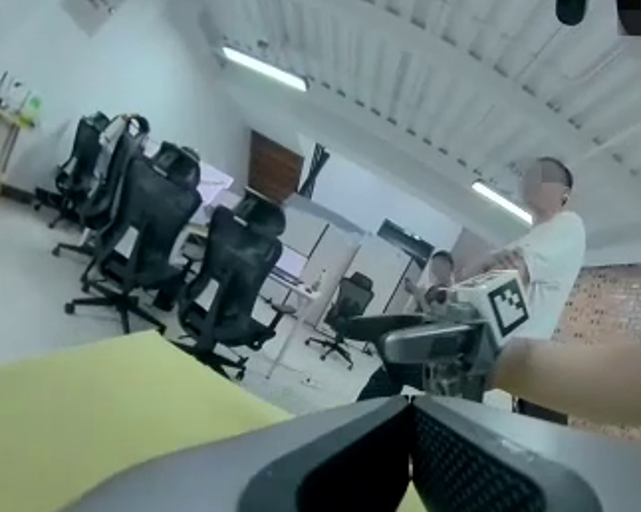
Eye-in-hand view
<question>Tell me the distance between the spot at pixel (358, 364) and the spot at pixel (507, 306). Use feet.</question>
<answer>12.3 ft</answer>
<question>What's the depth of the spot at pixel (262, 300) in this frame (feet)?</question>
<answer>16.0 ft</answer>
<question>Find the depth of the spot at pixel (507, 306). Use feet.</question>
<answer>0.9 ft</answer>
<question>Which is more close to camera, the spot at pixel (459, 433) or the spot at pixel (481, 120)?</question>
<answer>the spot at pixel (459, 433)</answer>
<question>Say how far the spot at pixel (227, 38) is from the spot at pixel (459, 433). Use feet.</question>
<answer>15.9 ft</answer>
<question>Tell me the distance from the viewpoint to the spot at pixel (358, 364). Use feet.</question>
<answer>12.3 ft</answer>
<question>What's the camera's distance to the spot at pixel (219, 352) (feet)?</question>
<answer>7.2 ft</answer>
